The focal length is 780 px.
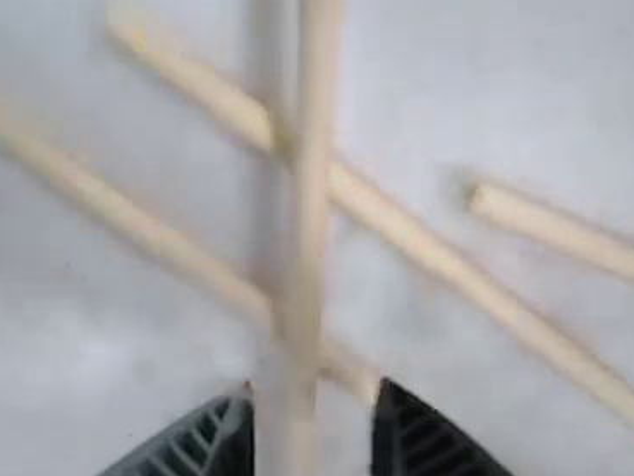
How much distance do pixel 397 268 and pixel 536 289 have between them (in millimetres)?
26

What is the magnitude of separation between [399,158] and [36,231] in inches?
2.50

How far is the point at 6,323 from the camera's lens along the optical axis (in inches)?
5.59

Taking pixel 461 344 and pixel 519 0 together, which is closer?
pixel 519 0

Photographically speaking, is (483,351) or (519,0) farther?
(483,351)

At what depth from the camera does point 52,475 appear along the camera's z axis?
160 millimetres

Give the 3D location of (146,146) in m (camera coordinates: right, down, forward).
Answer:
(-0.028, -0.015, 0.129)

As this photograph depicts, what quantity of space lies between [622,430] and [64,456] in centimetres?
11.3

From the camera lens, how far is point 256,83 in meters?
0.124

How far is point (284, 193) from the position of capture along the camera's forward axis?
13.5cm

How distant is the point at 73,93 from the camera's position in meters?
0.124

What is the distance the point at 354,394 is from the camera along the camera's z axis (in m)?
0.151

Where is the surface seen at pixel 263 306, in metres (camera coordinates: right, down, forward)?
(-0.010, 0.013, 0.144)

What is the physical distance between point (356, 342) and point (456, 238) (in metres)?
0.027

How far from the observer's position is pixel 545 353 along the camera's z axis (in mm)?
146

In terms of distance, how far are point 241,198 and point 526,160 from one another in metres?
0.048

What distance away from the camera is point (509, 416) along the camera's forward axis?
156 millimetres

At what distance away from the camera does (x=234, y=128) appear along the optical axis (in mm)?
127

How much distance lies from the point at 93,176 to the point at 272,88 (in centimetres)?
3.4

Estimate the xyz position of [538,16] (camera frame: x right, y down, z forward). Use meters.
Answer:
(0.033, -0.033, 0.119)
